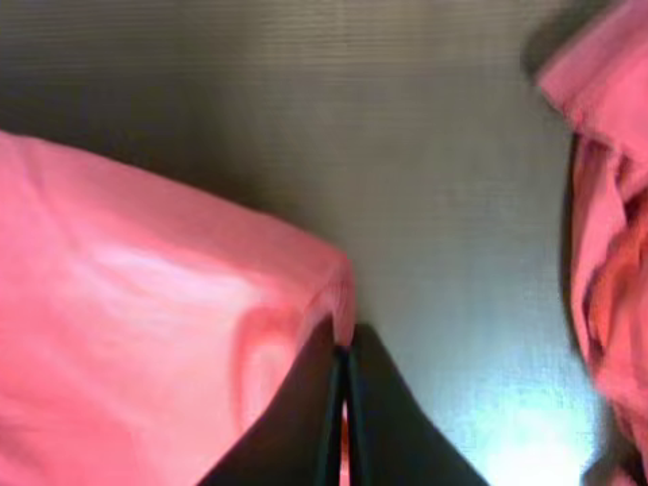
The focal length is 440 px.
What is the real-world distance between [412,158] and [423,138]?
1.1cm

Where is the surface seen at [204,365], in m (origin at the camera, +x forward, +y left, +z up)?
(0.221, 0.059, -0.061)

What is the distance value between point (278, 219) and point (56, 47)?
0.458 feet

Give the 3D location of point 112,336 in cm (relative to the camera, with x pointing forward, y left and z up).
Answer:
(22.3, 10.5, -4.7)

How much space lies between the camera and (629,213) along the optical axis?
185 millimetres

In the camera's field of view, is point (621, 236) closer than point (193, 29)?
Yes

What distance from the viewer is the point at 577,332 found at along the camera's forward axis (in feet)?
0.662

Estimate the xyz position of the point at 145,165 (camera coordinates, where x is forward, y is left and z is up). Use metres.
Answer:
(0.223, 0.089, 0.039)

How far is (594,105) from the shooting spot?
181 millimetres

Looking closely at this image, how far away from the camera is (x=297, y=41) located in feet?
0.680

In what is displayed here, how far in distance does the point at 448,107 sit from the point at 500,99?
0.024m

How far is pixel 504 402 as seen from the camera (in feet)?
0.713

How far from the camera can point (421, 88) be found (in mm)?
203

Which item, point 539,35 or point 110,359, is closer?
point 539,35

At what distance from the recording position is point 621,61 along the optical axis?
175 millimetres

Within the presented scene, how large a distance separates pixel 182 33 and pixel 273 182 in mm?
84

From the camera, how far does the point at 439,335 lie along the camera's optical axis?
21.7 centimetres

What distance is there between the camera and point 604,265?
0.191 m

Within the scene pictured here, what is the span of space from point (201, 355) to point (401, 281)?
0.106 meters

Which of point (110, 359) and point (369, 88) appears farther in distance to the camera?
point (110, 359)

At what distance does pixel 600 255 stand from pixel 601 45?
9.1cm
